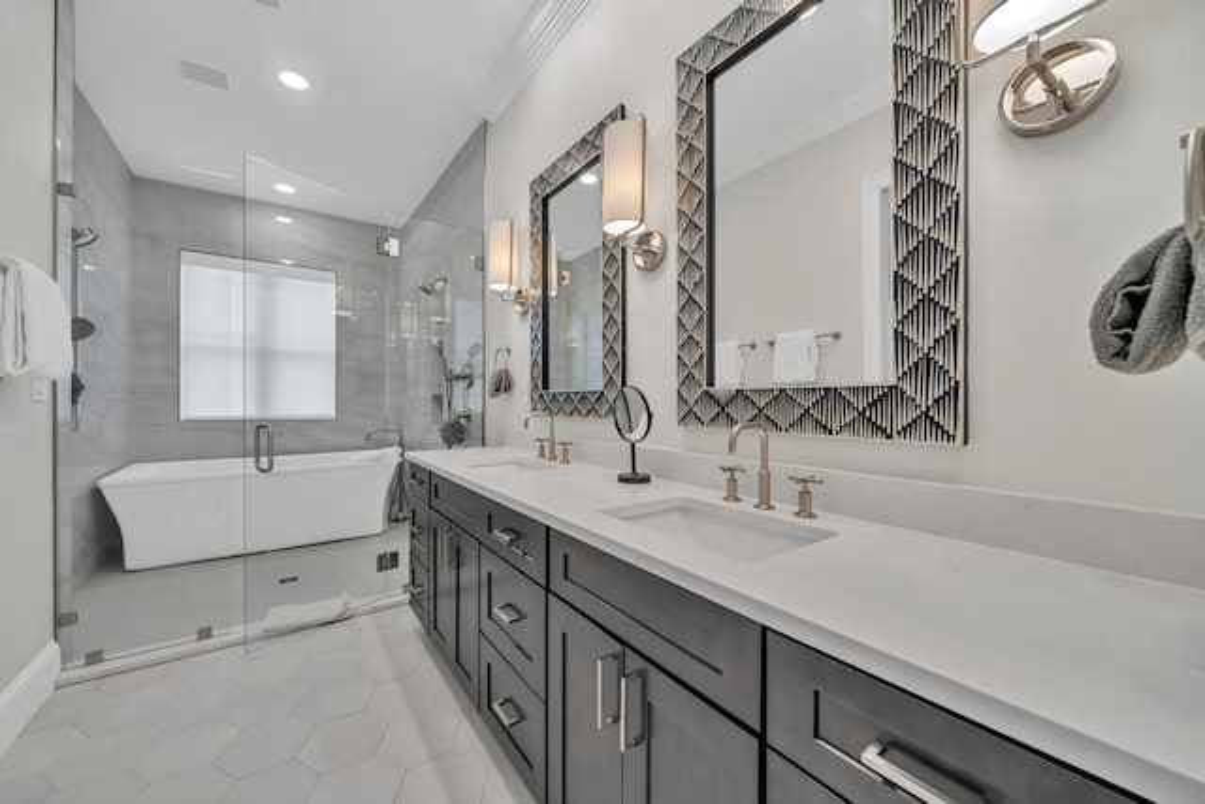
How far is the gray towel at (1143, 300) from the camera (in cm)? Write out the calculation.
Edge pixels: (1154, 237), (1154, 372)
Actual span ≈ 13.6 cm
Apparent span = 372 - 237 = 135 px
Focal length ≈ 470 px
Depth = focal length * actual span / apparent span = 470 * 13.6 / 135 = 47.3 cm
